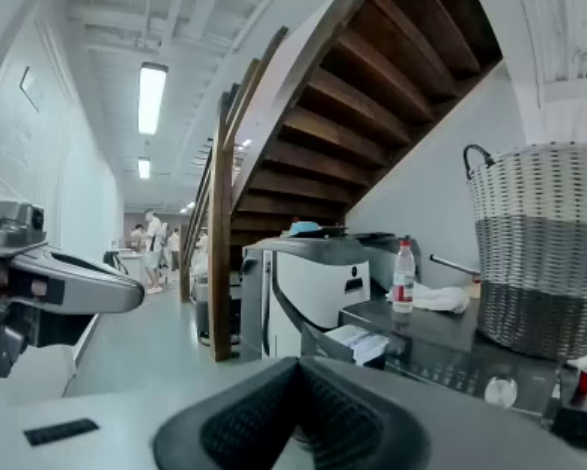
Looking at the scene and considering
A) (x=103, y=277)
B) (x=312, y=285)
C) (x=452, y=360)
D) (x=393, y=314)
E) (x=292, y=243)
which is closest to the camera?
(x=103, y=277)

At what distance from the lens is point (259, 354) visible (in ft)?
3.696

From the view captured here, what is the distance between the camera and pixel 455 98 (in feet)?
4.761

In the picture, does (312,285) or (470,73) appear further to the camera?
(470,73)

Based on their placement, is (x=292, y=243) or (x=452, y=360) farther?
(x=292, y=243)

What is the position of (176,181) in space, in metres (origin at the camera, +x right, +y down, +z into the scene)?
(-2.353, -1.096, 4.259)

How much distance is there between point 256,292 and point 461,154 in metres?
1.826

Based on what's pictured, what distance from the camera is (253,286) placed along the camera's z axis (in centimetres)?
122.3

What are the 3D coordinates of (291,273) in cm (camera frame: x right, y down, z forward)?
(-1.1, 17.7, 103.0)

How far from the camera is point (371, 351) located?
513 mm

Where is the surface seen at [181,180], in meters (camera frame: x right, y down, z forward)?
(-2.246, -1.117, 4.247)

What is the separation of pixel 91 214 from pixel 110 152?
122.3 centimetres

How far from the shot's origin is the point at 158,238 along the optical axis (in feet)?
11.775

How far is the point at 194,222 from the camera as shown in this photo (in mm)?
2660

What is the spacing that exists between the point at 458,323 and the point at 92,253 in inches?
153.63

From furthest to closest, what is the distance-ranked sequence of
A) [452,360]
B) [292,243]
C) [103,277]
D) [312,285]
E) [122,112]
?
1. [122,112]
2. [292,243]
3. [312,285]
4. [452,360]
5. [103,277]

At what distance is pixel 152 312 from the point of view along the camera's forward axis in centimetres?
280.7

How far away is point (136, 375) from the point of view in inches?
53.57

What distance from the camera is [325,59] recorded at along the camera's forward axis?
3.632 feet

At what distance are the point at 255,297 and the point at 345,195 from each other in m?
1.516

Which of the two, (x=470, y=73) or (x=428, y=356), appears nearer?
(x=428, y=356)

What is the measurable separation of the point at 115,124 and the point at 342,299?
3.526 meters

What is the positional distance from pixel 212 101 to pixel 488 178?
2616 mm
